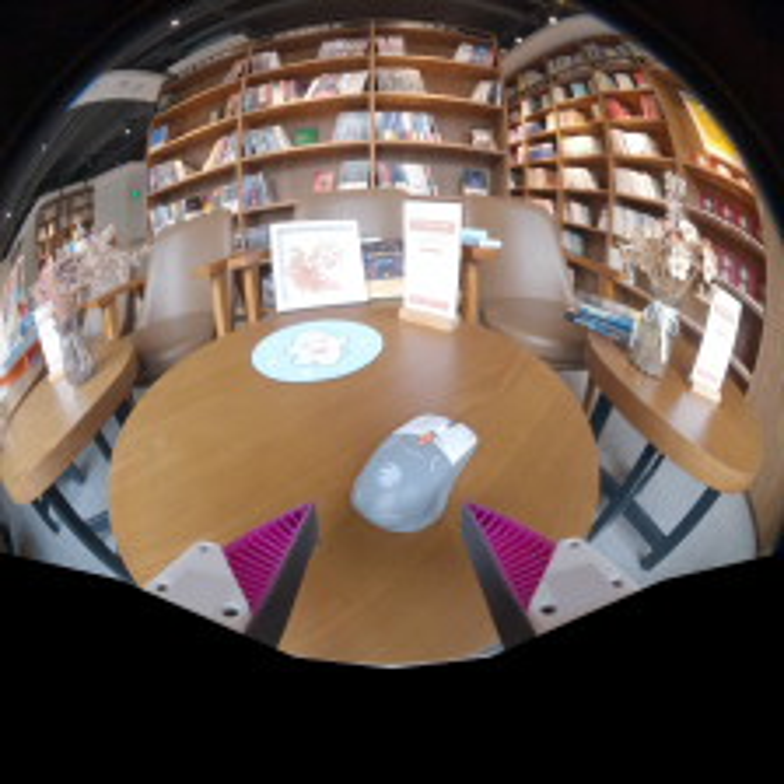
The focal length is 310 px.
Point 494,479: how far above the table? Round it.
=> About 0.00 m
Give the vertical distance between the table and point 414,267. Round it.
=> About 0.09 m
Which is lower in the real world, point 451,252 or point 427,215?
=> Point 451,252
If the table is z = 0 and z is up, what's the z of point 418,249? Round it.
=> About 0.13 m
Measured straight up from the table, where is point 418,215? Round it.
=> About 0.19 m
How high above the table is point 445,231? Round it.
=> About 0.17 m
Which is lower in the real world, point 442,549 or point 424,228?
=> Point 442,549
